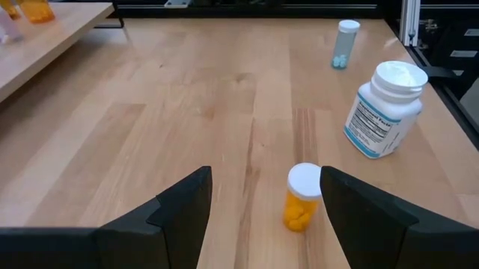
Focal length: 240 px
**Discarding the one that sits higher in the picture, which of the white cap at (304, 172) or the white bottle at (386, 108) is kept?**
the white cap

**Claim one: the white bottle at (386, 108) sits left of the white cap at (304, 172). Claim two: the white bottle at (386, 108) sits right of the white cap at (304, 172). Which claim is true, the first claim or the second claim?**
the second claim

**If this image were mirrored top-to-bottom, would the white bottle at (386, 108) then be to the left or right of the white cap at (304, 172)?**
right

